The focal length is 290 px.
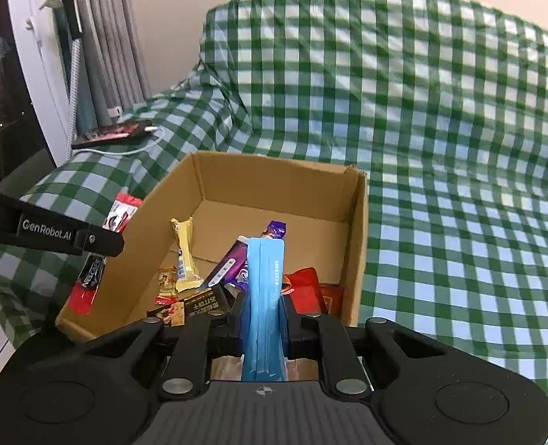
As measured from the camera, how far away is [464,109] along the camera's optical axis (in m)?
0.529

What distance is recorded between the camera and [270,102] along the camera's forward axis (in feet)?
2.226

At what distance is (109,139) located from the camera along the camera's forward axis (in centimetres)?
44.4

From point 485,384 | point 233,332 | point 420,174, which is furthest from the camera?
point 420,174

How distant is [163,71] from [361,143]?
776 mm

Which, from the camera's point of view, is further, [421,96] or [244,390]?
[421,96]

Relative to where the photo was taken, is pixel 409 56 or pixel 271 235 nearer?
pixel 271 235

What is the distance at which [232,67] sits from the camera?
0.655 m

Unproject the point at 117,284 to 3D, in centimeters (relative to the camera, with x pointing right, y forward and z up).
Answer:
(-19.4, 32.5, -7.6)

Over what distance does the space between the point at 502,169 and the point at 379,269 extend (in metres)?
0.465

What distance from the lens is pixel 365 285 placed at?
0.413 metres

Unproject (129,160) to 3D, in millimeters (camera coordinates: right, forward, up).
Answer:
(-237, 438, 103)

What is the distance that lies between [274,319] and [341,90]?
0.615 meters

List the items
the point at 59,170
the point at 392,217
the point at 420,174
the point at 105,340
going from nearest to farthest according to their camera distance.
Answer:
the point at 105,340
the point at 59,170
the point at 392,217
the point at 420,174

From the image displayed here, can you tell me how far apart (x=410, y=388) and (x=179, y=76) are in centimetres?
111.7

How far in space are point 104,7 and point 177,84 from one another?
46.3 centimetres

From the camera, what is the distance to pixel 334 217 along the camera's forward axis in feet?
1.547

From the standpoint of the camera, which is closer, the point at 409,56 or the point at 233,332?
the point at 233,332

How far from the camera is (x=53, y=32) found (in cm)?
64.2

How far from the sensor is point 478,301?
36.5 cm

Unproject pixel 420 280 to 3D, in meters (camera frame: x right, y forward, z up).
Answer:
(0.226, 0.409, -0.087)

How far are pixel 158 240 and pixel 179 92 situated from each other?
0.402 metres

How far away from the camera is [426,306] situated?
14.69 inches
